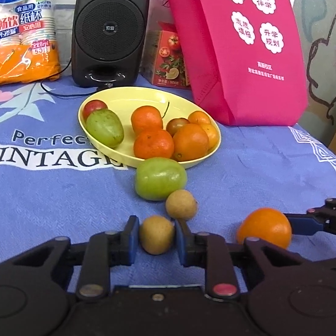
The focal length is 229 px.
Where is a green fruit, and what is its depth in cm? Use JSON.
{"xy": [160, 178], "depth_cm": 18.2}
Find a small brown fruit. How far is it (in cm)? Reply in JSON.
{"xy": [157, 233], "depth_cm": 14.1}
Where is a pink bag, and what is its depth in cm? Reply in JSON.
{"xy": [243, 43], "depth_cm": 34.5}
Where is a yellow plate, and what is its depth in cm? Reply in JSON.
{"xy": [136, 95], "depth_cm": 34.8}
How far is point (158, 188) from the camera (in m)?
0.182
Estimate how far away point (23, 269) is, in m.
0.061
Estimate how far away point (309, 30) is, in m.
0.547
